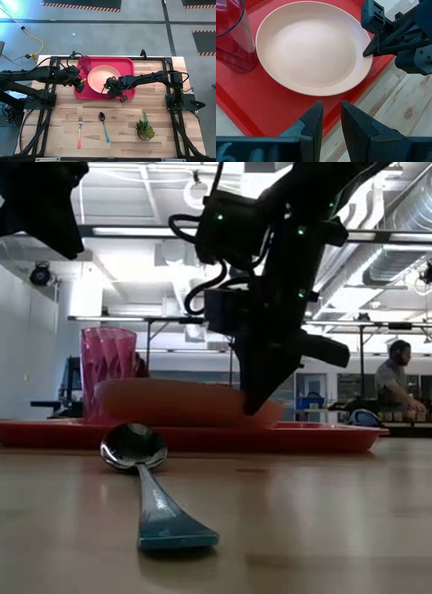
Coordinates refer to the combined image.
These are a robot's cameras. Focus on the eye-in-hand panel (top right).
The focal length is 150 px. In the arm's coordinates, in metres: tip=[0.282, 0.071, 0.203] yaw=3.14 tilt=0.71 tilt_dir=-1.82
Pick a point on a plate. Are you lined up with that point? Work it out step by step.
Plate: at (310, 47)
Going straight down, the gripper lands at: (304, 123)
Error right in the image ≈ 0.007 m
Error up in the image ≈ 0.177 m
Image right, in the arm's axes = (cos(yaw), sin(yaw)) = (cos(3.14), sin(3.14)) = (-1.000, 0.002)
Image up, in the arm's axes = (-sin(yaw), cos(yaw)) = (-0.002, -1.000)
Move = error right * image right + error up * image up = 0.007 * (-1.000, 0.002) + 0.177 * (-0.002, -1.000) = (-0.007, -0.177) m
New position = tip + move = (0.282, 0.071) + (-0.007, -0.177) = (0.275, -0.106) m
Length of the move = sqrt((-0.007)^2 + (-0.177)^2) = 0.177 m
Lined up (within 0.02 m)? 0.177 >= 0.02, so no
